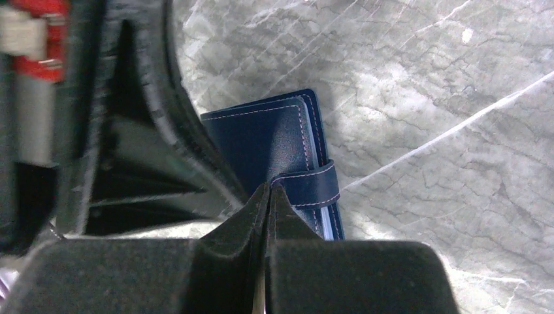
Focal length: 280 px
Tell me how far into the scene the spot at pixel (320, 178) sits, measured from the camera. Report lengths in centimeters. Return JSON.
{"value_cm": 14.8}
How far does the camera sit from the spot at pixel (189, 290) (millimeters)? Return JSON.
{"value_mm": 32}
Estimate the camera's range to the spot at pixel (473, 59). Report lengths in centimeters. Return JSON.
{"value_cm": 12.7}
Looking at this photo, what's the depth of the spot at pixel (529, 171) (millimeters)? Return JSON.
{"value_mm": 129}
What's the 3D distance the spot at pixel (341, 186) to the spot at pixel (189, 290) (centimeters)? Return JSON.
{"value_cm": 14.4}
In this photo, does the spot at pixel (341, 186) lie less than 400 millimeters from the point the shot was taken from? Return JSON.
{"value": true}
